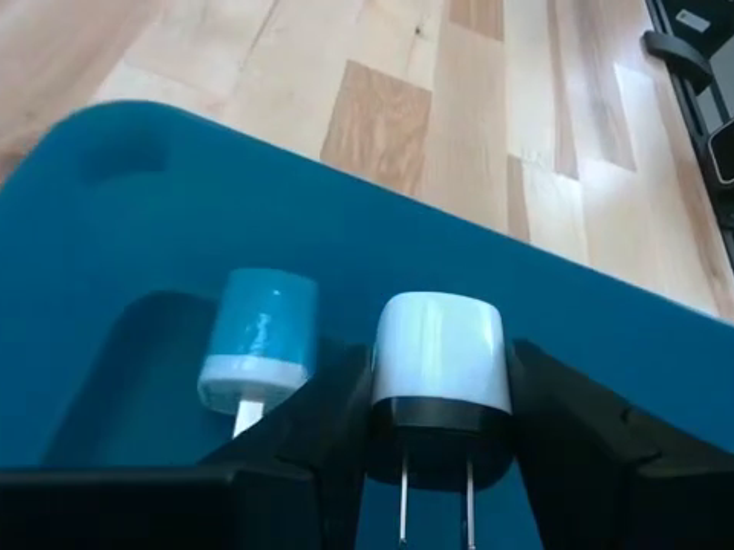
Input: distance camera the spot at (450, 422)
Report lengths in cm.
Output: Its depth is about 9.0 cm.
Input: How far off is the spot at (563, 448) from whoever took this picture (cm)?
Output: 7.3 cm.
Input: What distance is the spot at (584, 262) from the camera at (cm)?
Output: Approximately 23.0 cm.
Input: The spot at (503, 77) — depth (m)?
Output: It's 0.288 m away.
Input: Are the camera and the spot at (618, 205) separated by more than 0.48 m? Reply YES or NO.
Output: NO
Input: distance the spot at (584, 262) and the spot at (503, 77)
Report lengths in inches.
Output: Close to 5.0 in.
